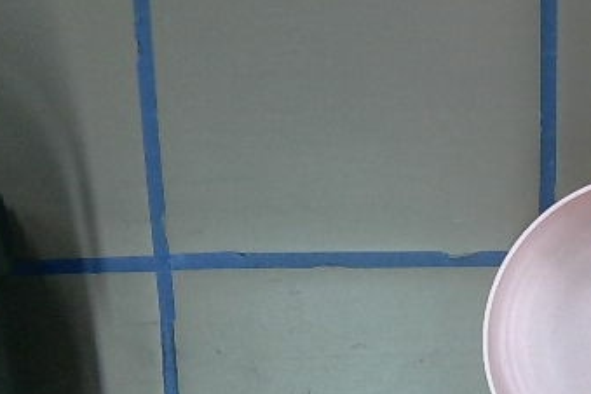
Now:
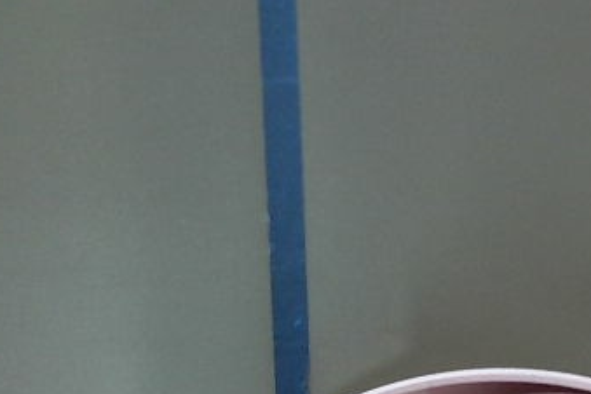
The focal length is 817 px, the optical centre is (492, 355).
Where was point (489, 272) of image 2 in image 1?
out of view
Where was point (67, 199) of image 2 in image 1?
[450, 107]
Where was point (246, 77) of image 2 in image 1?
[533, 51]
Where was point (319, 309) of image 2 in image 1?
[561, 157]
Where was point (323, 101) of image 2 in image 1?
[567, 61]
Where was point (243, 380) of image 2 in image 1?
[525, 191]
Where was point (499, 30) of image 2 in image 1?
out of view
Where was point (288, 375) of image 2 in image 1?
[546, 188]
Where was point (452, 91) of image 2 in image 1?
out of view
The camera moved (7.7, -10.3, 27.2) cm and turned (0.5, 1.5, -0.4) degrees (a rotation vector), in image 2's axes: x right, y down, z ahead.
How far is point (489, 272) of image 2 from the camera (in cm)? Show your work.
Match in image 1: out of view, so can't triangulate
Estimated depth ≈ 22.3 cm
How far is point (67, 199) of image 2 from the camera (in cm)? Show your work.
Match in image 1: (450, 107)
Lens distortion: small
With the camera's turn undone = (450, 107) rotated by (-0.5, -1.5, 0.4) degrees = (430, 114)
Parallax in x = 430 − 67 = 363 px
Pixels from centre = 430 − 492 = -62 px
Depth = (focal length × move right − pixels from centre × move ahead) ÷ parallax = (817 × 7.7 − (-62) × 27.2) ÷ 363 = (6290.9 − (-1686.4)) ÷ 363 = 7977.3 ÷ 363 = 22.0 cm
